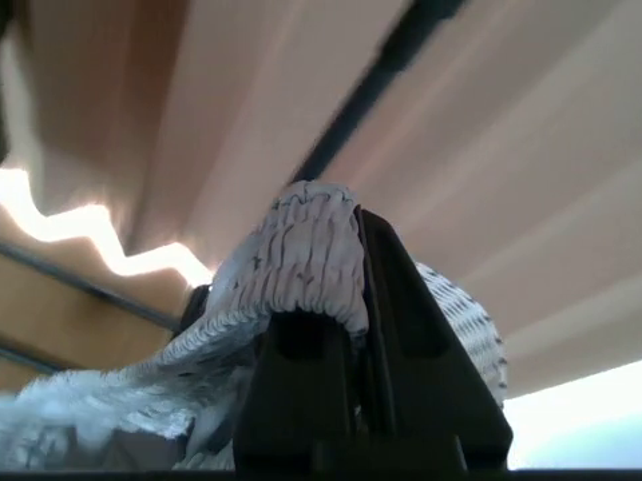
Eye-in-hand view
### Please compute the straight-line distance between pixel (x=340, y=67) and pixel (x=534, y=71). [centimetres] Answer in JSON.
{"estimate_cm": 23.3}

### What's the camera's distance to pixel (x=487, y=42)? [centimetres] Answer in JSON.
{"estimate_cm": 49.1}

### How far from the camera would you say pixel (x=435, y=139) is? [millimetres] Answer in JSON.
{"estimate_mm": 614}

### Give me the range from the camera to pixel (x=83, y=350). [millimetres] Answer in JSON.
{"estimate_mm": 731}

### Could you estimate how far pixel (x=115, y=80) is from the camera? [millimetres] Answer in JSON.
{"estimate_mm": 586}

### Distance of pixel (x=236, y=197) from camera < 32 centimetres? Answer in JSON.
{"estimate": false}

